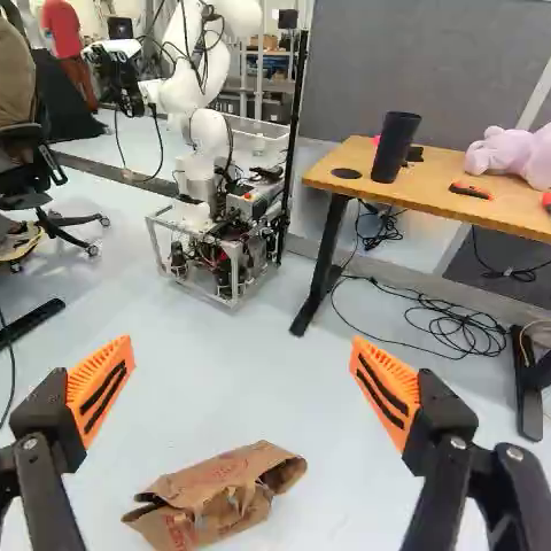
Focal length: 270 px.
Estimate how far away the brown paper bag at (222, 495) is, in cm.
55.8
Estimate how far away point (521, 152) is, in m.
0.827
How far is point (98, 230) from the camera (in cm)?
194.8
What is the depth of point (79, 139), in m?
3.575
